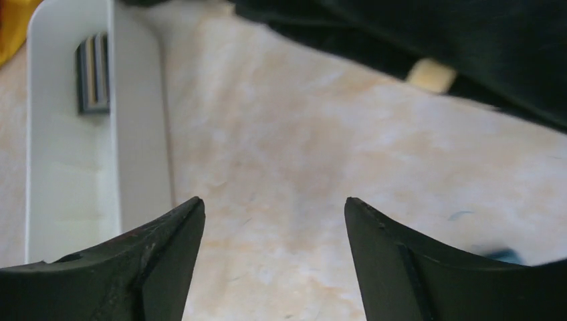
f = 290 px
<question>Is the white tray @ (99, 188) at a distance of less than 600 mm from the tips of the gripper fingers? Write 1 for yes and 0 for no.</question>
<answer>1</answer>
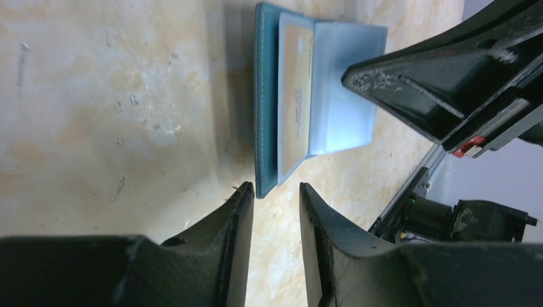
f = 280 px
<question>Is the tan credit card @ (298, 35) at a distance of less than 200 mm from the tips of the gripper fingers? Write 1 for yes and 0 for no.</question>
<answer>1</answer>
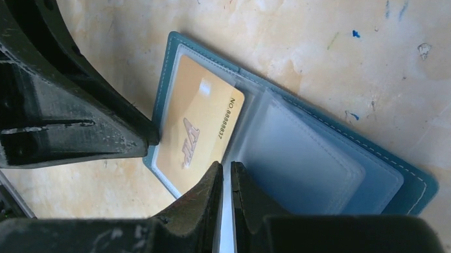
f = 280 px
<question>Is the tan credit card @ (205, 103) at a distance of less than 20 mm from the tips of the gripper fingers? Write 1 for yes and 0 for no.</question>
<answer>0</answer>
